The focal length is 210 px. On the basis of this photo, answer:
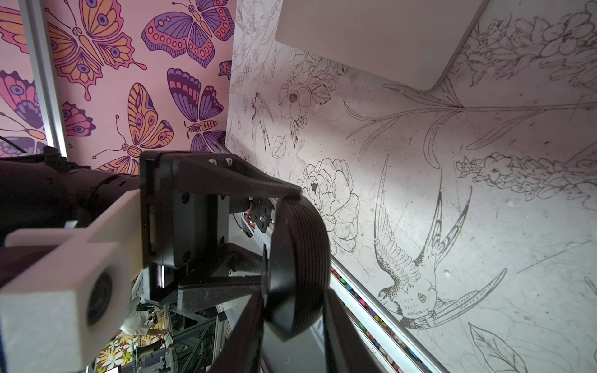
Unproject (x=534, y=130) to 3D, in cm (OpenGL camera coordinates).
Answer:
(17.0, 3.4, -14.7)

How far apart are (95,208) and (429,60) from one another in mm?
304

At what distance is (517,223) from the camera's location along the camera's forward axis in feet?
0.51

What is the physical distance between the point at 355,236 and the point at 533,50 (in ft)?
0.71

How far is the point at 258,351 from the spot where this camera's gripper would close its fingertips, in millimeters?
22

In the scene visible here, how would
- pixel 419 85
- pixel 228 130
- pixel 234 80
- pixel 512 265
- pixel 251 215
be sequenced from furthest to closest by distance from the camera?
pixel 228 130 > pixel 234 80 > pixel 251 215 > pixel 419 85 > pixel 512 265

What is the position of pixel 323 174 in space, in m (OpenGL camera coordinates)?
(0.045, 0.012, -0.319)

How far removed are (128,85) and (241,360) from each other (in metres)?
0.72

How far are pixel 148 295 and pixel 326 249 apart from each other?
129 millimetres

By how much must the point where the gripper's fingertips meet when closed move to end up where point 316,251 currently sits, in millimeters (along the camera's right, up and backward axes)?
(10, 21, -2)

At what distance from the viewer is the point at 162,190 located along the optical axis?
13.2 centimetres

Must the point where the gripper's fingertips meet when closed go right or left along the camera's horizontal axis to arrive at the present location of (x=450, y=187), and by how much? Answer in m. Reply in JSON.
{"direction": "right", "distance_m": 0.141}

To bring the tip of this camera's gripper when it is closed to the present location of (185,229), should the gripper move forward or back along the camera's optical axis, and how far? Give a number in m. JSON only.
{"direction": "forward", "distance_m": 0.050}

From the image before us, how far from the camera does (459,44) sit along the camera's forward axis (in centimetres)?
17.2

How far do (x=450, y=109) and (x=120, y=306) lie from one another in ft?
0.85

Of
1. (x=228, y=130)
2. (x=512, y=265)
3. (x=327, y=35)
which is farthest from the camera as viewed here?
(x=228, y=130)

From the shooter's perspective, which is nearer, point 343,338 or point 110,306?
point 343,338

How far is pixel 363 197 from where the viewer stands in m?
0.26

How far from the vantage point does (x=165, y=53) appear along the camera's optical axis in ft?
1.89

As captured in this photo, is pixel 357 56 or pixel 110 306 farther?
pixel 357 56

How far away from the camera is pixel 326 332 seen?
8.5 cm

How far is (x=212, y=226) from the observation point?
180mm

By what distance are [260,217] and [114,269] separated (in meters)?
0.39

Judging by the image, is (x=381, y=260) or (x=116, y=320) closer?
(x=116, y=320)

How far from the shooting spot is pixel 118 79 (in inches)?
21.39

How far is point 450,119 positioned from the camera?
0.19 m

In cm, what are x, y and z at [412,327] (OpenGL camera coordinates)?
(12.7, -14.4, -22.3)
